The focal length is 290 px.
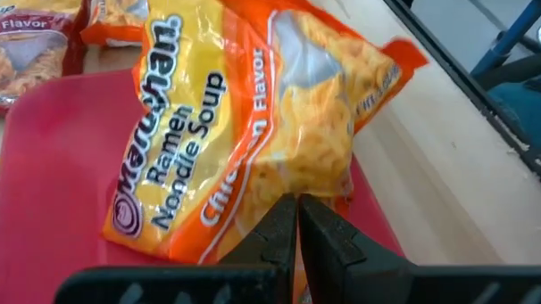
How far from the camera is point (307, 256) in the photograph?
8.8 cm

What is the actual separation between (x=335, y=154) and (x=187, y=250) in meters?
0.07

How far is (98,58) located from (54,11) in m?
0.04

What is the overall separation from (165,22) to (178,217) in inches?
3.04

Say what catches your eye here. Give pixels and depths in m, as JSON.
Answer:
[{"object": "orange-yellow Maruchan packet", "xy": [251, 135], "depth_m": 0.108}]

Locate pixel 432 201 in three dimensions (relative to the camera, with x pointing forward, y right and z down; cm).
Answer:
(18.1, 10.2, 3.2)

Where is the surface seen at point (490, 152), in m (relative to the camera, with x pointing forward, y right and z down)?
(0.207, 0.160, 0.000)

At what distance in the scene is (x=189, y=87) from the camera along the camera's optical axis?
4.51 inches

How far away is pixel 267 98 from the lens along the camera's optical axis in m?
0.11

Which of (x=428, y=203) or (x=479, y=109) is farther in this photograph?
(x=479, y=109)

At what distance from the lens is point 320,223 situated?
0.08 metres

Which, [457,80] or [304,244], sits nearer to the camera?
[304,244]

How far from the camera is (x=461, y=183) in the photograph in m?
0.19

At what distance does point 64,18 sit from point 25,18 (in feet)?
0.07

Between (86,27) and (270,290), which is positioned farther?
(86,27)

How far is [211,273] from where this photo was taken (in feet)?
0.11

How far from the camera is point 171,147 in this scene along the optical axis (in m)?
0.12

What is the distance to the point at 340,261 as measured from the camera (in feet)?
0.20
